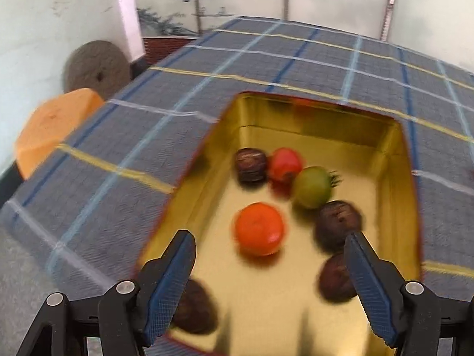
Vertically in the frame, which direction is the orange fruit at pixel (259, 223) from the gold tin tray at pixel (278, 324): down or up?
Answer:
Up
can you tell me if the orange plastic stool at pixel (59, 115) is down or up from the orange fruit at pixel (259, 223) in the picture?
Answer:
Up
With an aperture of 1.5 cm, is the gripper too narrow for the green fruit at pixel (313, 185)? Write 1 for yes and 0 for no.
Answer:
1
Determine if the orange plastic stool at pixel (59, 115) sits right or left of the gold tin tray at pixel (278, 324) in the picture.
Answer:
Left
